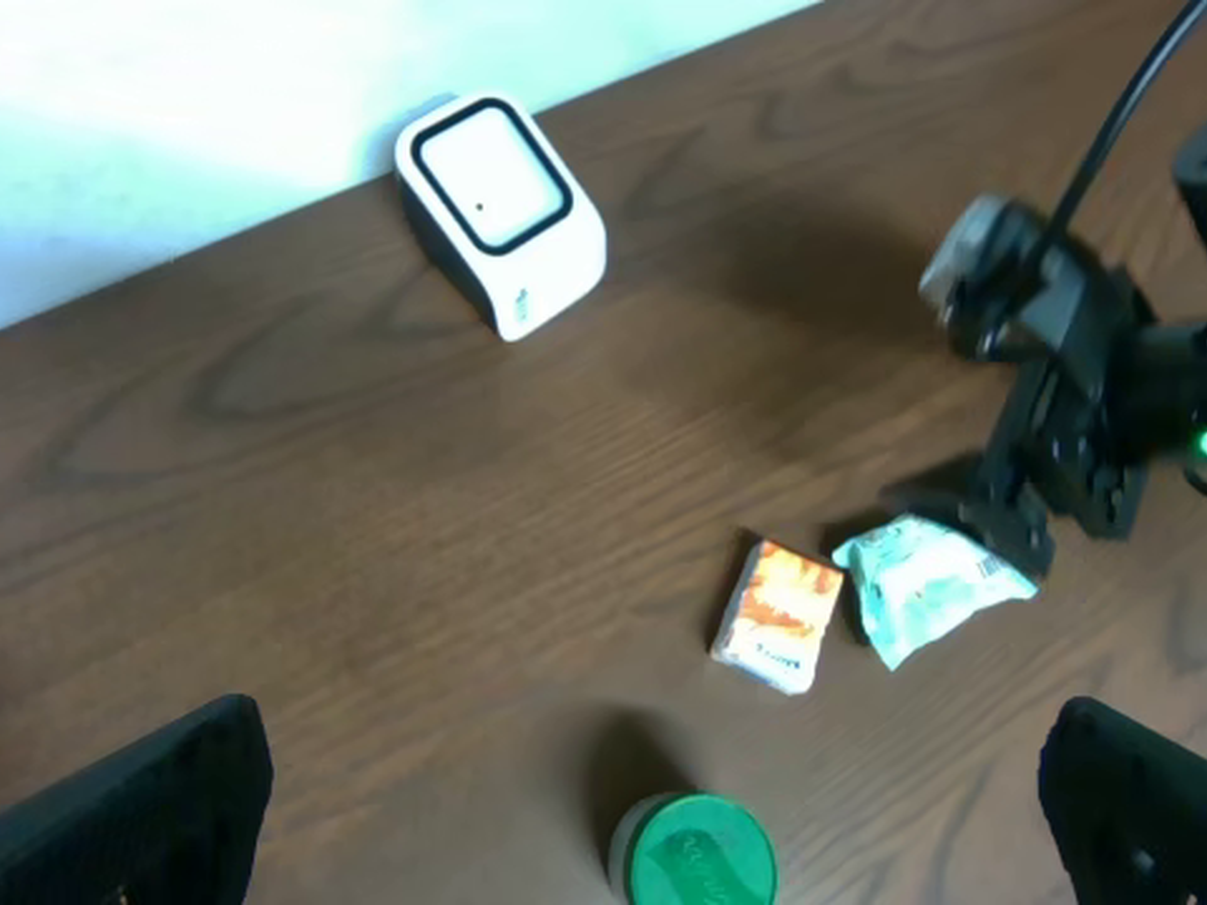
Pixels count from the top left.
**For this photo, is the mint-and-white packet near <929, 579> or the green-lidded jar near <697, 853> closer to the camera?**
It's the green-lidded jar.

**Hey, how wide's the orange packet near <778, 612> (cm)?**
I'd put it at 5.7 cm.

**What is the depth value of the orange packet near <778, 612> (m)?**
It's about 0.459 m away.

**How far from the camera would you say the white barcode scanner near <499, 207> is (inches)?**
Estimated at 18.9 in.

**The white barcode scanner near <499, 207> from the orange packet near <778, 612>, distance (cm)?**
Estimated: 28.4 cm.

